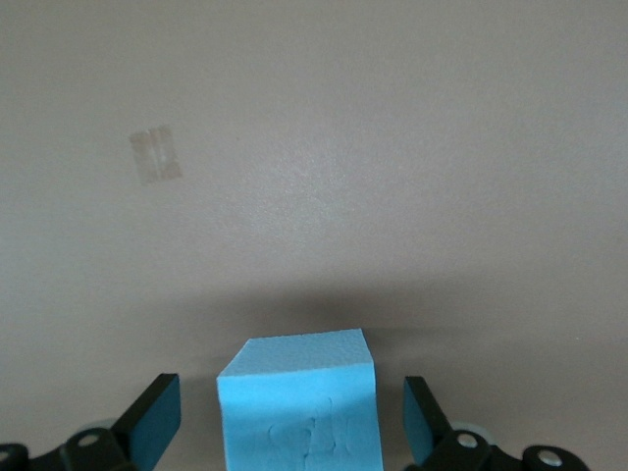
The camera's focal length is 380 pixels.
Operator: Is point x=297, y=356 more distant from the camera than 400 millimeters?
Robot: No.
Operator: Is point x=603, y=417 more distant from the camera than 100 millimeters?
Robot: Yes.
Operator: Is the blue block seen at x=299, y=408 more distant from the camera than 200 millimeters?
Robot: No.
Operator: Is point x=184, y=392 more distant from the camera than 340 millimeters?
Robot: No.
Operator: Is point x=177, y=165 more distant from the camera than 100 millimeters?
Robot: Yes.
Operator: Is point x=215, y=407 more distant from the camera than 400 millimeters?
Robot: No.
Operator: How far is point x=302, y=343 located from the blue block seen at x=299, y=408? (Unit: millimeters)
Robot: 46
